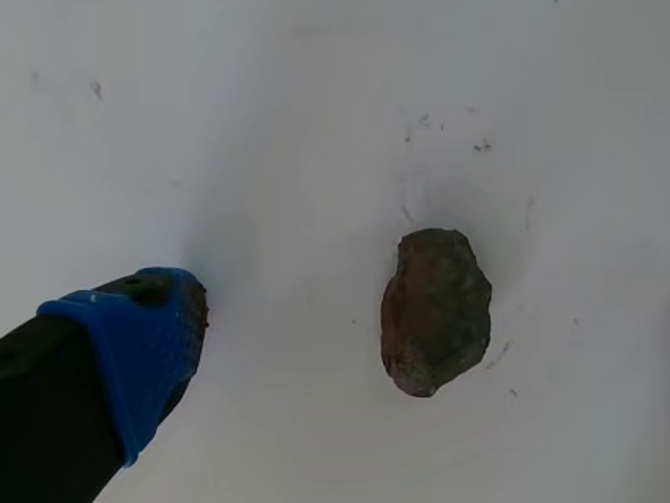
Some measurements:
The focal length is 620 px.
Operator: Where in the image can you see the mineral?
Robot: [434, 309]
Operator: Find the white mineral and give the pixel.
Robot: White mineral not visible.
